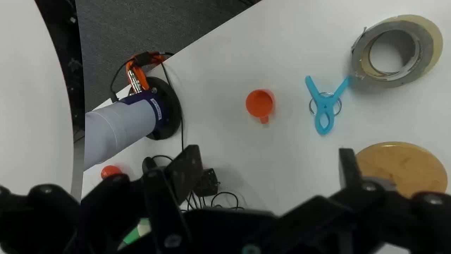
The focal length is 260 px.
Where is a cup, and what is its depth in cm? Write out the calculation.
Pixel: (260, 103)
Opposite edges: (260, 89), (260, 122)
Size in pixels = 122 - 89 = 33 px
Physical size ~ 7.0 cm
Depth = focal length * physical size / size in pixels = 260 * 7.0 / 33 = 55.2 cm
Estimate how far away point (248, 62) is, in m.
0.515
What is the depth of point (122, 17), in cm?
120.6
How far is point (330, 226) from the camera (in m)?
0.086
